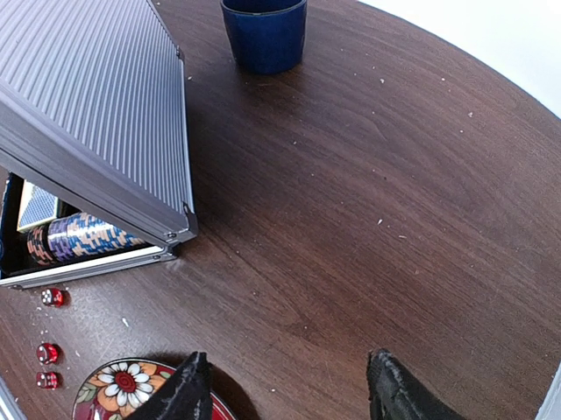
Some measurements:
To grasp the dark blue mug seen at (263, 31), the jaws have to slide left.
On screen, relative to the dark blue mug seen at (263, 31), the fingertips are lower.
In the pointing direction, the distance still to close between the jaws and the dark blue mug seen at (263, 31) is 24 cm.
